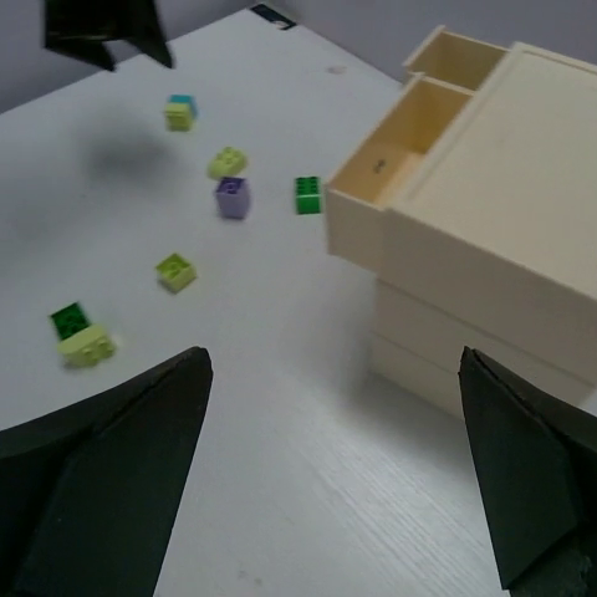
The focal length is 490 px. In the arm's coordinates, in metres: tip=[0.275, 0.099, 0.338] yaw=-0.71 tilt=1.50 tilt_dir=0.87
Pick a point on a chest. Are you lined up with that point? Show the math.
Chest: pixel (555, 212)
Where the gripper would land if lowered straight down: (344, 543)
Error right in the image ≈ 0.130 m
Error up in the image ≈ 0.153 m
Image right, in the arm's axes = (cos(yaw), sin(yaw)) = (cos(-0.71), sin(-0.71)) = (0.758, -0.652)
Image up, in the arm's axes = (-sin(yaw), cos(yaw)) = (0.652, 0.758)
Move = error right · image right + error up · image up = 0.130 · (0.758, -0.652) + 0.153 · (0.652, 0.758) = (0.198, 0.031) m
Goal = tip + move = (0.275, 0.099) + (0.198, 0.031) = (0.473, 0.130) m
Distance to move = √(0.198² + 0.031²) = 0.200 m
Lined up (within 0.02 m)? 0.200 ≥ 0.02, so no
